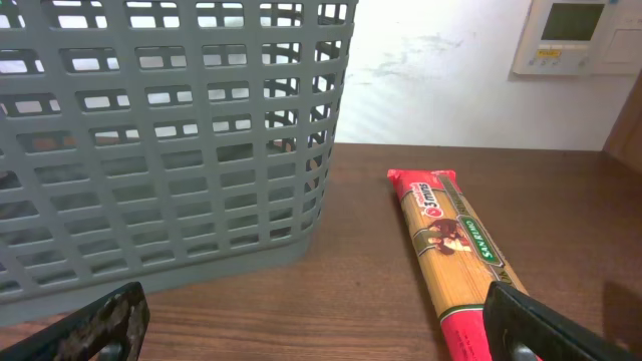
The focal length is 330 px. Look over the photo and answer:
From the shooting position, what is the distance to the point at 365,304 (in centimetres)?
29.9

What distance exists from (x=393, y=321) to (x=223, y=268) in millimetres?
164

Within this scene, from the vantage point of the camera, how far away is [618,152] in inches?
23.64

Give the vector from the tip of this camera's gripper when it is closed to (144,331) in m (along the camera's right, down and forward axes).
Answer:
(-0.043, 0.003, -0.015)

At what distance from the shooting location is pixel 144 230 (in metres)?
0.250

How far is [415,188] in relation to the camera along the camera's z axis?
0.421m

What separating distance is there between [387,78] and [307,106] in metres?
0.373

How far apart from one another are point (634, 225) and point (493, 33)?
0.340 metres

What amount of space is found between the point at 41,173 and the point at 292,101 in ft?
0.542

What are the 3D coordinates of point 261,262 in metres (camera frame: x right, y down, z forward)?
(-0.057, 0.082, 0.325)

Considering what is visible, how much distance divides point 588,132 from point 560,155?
0.076 metres

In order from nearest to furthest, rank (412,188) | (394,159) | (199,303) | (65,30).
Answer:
(65,30) → (199,303) → (412,188) → (394,159)

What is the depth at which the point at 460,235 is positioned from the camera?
34.2cm

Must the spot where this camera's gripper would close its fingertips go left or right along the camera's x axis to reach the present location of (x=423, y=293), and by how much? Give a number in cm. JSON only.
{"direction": "right", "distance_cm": 10.2}

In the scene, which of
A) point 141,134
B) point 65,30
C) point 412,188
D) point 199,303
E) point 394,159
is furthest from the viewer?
point 394,159

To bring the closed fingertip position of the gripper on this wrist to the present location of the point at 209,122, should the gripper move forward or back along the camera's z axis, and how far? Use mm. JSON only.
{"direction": "forward", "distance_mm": 121}

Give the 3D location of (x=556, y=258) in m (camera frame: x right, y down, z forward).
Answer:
(0.265, 0.087, 0.359)

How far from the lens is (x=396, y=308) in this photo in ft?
0.973

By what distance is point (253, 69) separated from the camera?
20.6cm

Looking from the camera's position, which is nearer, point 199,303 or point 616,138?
point 199,303

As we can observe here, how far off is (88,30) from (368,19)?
44.3 cm

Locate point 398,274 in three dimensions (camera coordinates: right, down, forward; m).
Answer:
(0.082, 0.097, 0.333)

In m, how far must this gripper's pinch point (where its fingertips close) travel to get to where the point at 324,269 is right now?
0.249

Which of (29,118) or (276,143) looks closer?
(29,118)

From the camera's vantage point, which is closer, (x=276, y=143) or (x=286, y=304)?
(x=276, y=143)

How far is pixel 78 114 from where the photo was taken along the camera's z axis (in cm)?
18.7

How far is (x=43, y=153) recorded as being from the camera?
194 millimetres
